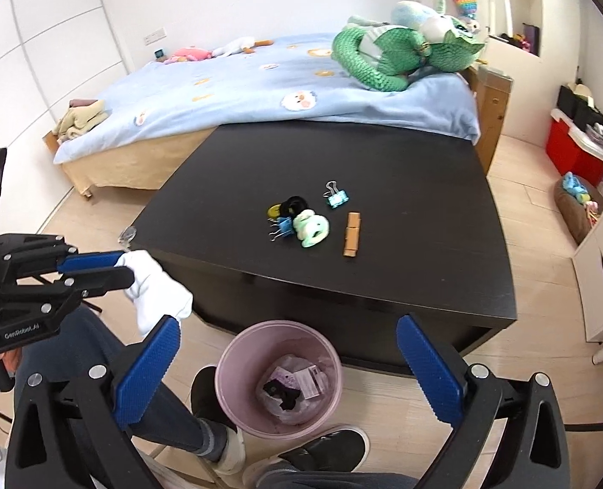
Please tell me whether the black table at x=414, y=245 or the bin at x=236, y=351 is farther from the camera.
The bin.
Can you tell if the green squiggle at x=310, y=226 is more than 60 centimetres away from the camera? True or false?
False.
When you look at this picture and think about how far things are from the camera, which would you say is nearer, the bed at x=266, y=92 or the wooden clothespin at x=353, y=234?
The wooden clothespin.
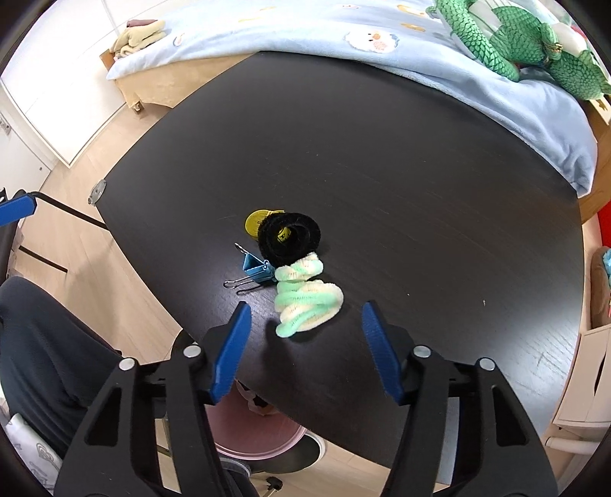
Please tell me whether the spot at x=437, y=183 or the blue binder clip at x=258, y=268 is farther from the camera.
The spot at x=437, y=183.
Can you tell if the green-and-white fuzzy coil at x=306, y=302 is more than 30 centimetres away from the camera? True or false?
False.
